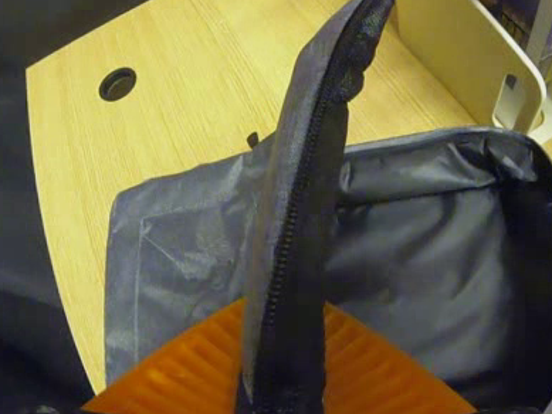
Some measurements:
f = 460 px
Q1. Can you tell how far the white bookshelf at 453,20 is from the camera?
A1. 13.1 inches

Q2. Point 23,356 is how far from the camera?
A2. 26.6 inches

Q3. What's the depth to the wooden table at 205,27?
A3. 21.4 inches

